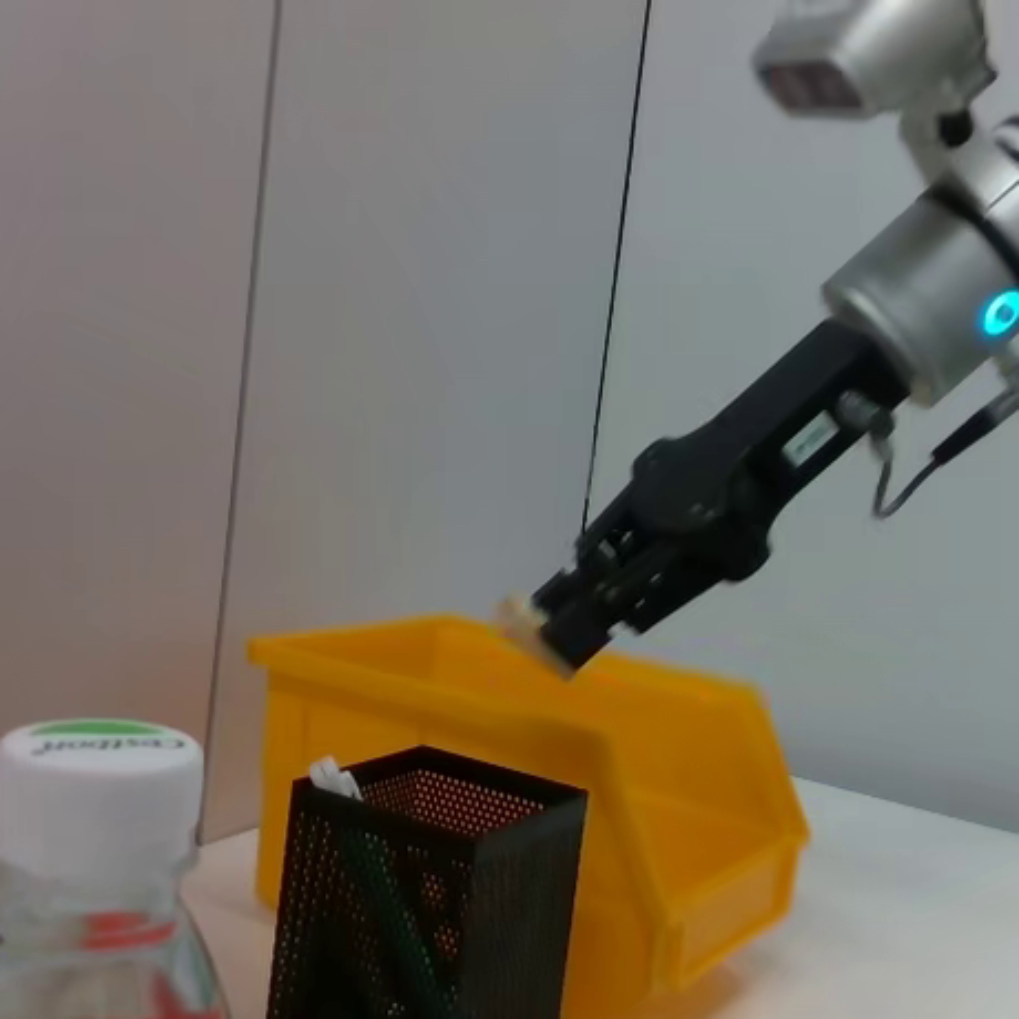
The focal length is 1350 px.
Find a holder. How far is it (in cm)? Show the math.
Pixel: (430, 909)
Opposite edges: (280, 898), (569, 928)
Span in pixels = sqrt((569 - 280)**2 + (928 - 898)**2) = 291 px
Real span ~ 9.6 cm
Depth = focal length * real span / span in pixels = 1350 * 9.6 / 291 = 44.5 cm
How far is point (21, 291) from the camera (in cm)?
52.3
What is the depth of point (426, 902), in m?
0.41
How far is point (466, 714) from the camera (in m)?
0.53
